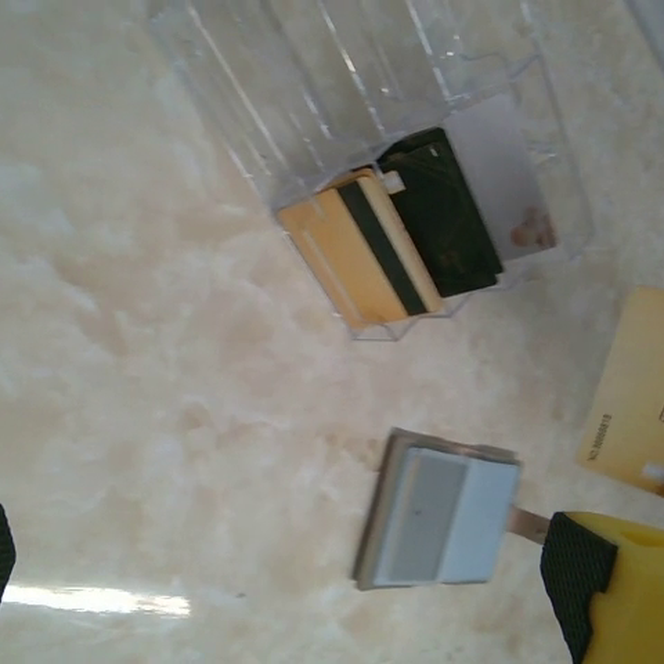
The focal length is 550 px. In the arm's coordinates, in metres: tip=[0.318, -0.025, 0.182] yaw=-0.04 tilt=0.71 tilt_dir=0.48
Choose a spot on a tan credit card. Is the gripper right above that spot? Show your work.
Tan credit card: at (656, 421)
Spot straight below the gripper: (36, 377)
Gap right in the picture ≈ 0.179 m
Gap up in the picture ≈ -0.010 m
Picture right, in the arm's axes = (cos(yaw), sin(yaw)) = (cos(-0.04), sin(-0.04)) = (0.999, -0.040)
Picture up, in the arm's axes = (-sin(yaw), cos(yaw)) = (0.040, 0.999)
Move = gap right × picture right + gap up × picture up = 0.179 × (0.999, -0.040) + (-0.010) × (0.040, 0.999) = (0.178, -0.017) m
New position = tip + move = (0.318, -0.025) + (0.178, -0.017) = (0.496, -0.042) m
Distance to move = √(0.178² + (-0.017)²) = 0.179 m
Lined up (within 0.02 m)? 0.179 ≥ 0.02, so no
